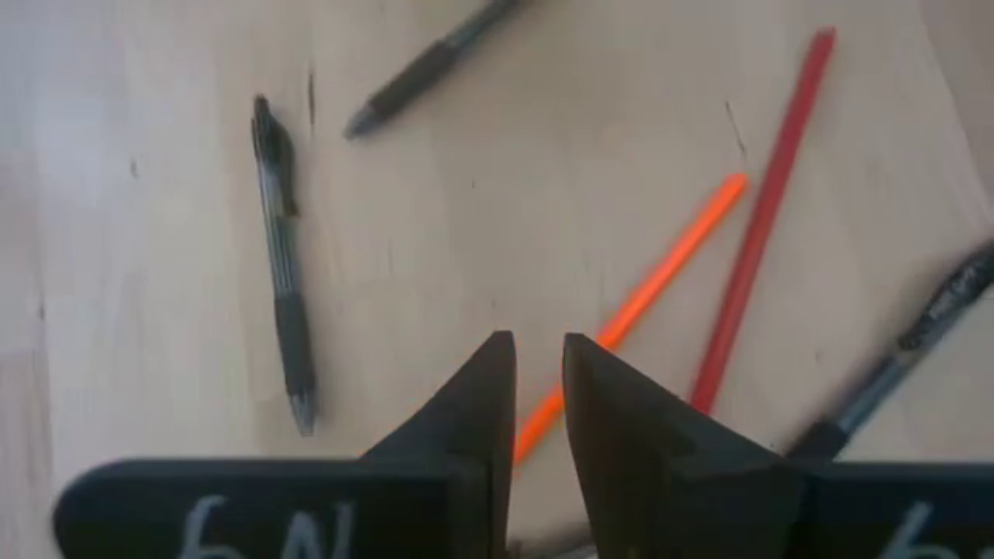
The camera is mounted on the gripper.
Q: If the end effector travels 0.2 meters straight along where it's pointed, does it stop short of the orange pencil at (x=646, y=292)? Return a boolean.
A: False
Q: Sideways adjustment for the orange pencil at (x=646, y=292)?
A: 0.042 meters right.
